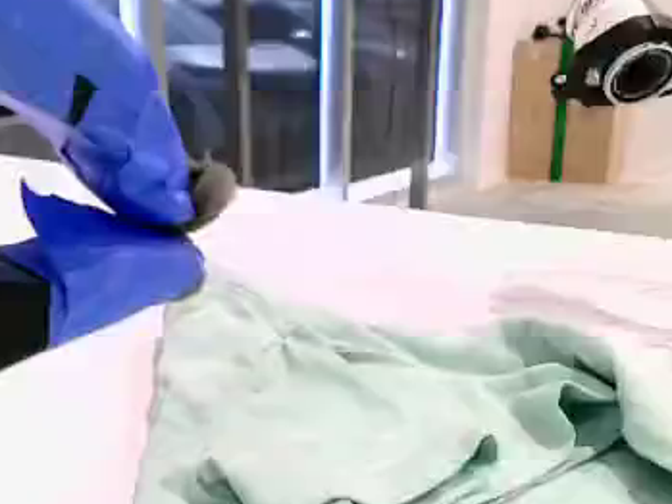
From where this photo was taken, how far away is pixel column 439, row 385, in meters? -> ~0.225 meters
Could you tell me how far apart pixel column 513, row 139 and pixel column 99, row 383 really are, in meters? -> ~2.948 meters
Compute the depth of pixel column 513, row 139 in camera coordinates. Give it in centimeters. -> ~306.7 centimeters
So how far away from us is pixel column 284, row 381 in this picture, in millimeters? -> ~230 millimeters
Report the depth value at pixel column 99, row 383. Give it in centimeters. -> ~25.0 centimeters
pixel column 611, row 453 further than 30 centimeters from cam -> No
